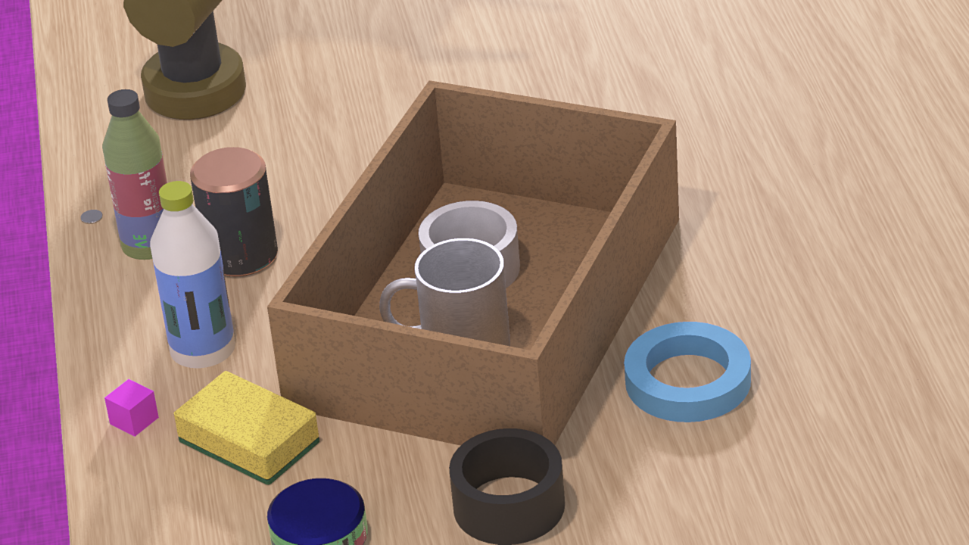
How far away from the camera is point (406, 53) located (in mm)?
2937

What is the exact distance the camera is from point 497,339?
8.136ft

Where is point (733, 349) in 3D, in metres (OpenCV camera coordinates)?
(0.229, 0.071, 2.456)

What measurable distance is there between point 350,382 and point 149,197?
342 mm

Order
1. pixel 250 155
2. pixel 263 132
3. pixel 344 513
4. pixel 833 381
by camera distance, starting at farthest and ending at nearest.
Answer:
pixel 263 132, pixel 250 155, pixel 833 381, pixel 344 513

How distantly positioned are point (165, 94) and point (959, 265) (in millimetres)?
864

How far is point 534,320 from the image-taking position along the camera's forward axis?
2544 millimetres

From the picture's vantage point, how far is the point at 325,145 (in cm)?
280.7

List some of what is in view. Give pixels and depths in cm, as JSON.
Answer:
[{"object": "coin", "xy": [91, 216], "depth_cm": 273.1}, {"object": "can", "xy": [318, 514], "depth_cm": 230.2}]

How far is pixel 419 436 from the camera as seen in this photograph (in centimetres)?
242.6

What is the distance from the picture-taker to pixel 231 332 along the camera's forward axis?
253.3 centimetres

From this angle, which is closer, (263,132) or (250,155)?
(250,155)

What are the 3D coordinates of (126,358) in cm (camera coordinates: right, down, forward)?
(-34.1, 8.2, 254.7)

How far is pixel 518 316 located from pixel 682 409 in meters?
0.220

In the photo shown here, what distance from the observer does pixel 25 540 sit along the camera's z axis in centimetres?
373.1

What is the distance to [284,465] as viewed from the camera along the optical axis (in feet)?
7.859

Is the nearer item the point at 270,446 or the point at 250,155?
the point at 270,446

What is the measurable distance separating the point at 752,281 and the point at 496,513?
1.407 ft
